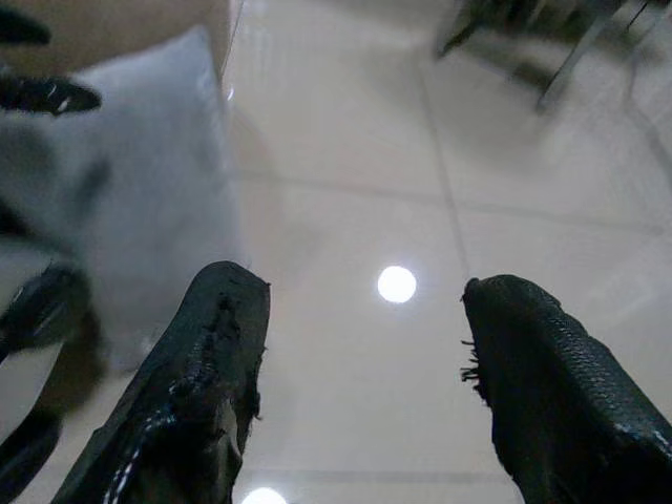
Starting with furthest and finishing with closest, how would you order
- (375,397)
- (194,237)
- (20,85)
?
(375,397)
(194,237)
(20,85)

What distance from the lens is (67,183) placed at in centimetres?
40.1

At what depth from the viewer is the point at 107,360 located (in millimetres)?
596

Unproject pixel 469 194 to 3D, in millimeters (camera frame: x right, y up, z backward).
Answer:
(304, 119, -968)

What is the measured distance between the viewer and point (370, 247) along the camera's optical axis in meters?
0.83

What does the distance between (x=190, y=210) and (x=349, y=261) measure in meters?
0.38

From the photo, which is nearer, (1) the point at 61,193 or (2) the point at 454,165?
(1) the point at 61,193

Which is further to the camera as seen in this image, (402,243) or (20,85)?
(402,243)

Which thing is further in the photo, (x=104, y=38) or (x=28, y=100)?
(x=104, y=38)

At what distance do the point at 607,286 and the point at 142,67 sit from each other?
0.92m

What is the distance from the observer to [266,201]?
846 millimetres

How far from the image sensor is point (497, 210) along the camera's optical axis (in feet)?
3.13

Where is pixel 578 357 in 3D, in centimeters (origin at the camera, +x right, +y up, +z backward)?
(3.7, -1.7, -6.5)

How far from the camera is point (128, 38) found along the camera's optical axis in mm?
491

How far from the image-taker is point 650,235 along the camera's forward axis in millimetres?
1006

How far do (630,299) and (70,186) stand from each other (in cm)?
99.1

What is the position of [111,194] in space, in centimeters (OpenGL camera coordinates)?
(-22.5, 5.3, -43.1)

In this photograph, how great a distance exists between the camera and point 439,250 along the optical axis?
858 millimetres

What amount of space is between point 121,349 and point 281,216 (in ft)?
1.24

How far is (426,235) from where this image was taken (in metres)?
0.87

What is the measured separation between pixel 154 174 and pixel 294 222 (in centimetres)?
39.8

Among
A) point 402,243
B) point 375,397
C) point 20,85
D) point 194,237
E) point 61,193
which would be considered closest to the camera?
point 20,85

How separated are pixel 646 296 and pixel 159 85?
0.98 m
